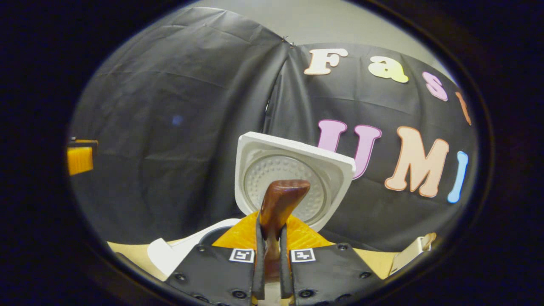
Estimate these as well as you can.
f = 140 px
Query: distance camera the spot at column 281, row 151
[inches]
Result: 9.8 inches
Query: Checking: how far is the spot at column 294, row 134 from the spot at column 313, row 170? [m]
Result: 0.570 meters
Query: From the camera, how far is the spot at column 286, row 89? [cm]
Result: 75.8 centimeters
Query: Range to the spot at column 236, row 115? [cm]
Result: 72.5 centimeters
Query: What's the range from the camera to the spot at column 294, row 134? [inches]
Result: 30.3 inches
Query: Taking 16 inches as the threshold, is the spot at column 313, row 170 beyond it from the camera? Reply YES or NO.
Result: NO
